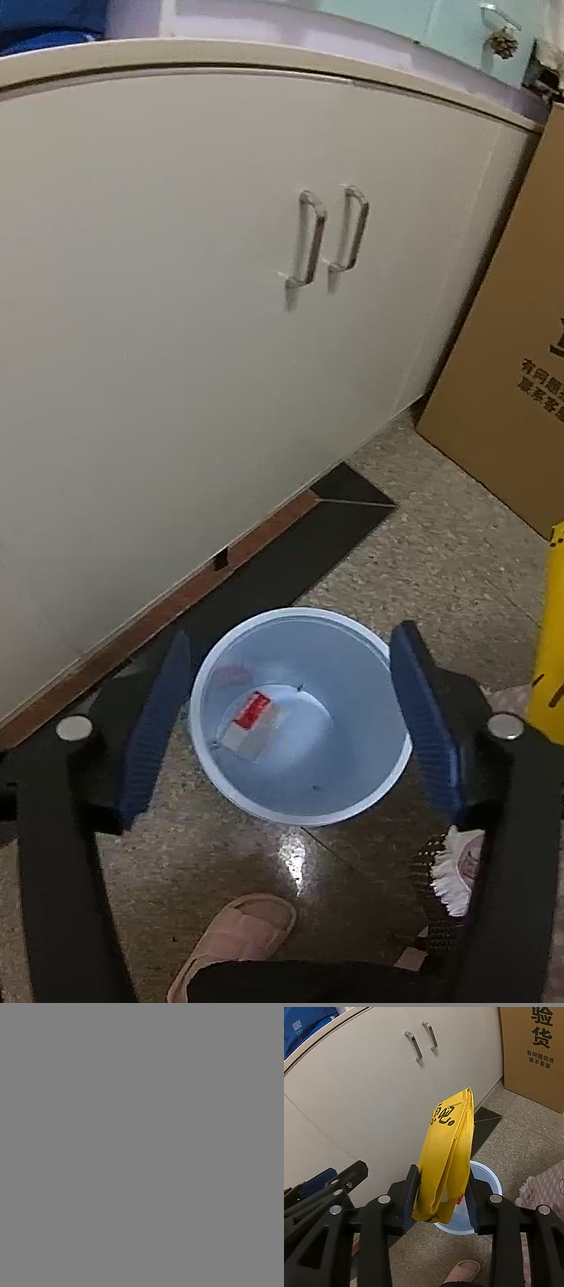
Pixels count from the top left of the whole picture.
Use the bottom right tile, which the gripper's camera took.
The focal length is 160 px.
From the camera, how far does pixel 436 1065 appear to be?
504 mm

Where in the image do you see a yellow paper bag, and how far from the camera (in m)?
(452, 1149), 0.089 m

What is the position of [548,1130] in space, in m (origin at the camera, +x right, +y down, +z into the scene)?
(0.661, -0.067, 0.691)

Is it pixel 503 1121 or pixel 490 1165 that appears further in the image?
pixel 503 1121

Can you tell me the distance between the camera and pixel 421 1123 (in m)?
0.608

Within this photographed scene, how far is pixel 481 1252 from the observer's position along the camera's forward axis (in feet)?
1.846

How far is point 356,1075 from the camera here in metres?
0.350

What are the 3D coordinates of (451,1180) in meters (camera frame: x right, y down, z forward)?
(0.015, 0.019, 0.089)

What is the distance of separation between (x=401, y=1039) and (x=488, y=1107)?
694mm

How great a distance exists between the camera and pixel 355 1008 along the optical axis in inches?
9.53

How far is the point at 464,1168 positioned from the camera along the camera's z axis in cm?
8.6

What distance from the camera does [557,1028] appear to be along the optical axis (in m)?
0.365

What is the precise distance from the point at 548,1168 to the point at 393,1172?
70.7 centimetres

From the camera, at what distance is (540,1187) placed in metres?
0.329

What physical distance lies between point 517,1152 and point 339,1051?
0.820m

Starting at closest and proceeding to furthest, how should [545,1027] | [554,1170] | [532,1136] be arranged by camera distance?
[554,1170] < [545,1027] < [532,1136]

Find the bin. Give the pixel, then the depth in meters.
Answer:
(488, 1176), 0.495 meters

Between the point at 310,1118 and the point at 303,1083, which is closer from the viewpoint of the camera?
the point at 303,1083

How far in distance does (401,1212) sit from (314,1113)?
37.0 centimetres
